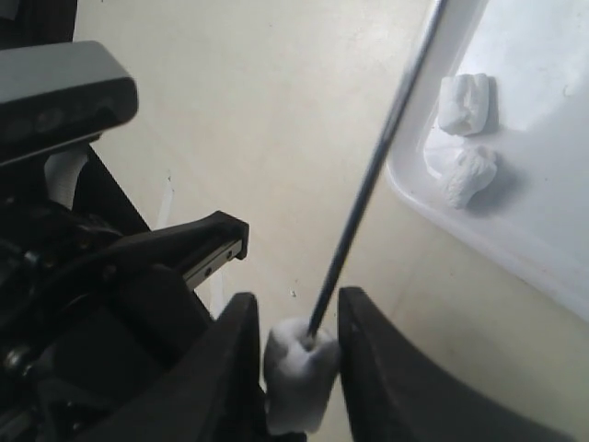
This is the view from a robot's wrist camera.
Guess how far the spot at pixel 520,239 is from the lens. roughly 19.3 centimetres
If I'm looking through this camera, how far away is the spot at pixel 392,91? roughly 24.5 centimetres
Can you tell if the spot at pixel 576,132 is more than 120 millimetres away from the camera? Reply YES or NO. YES
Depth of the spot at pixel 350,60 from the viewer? roughly 26.7 centimetres
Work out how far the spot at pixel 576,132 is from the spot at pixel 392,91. roughly 9.3 centimetres
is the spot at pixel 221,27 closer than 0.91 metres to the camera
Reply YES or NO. YES
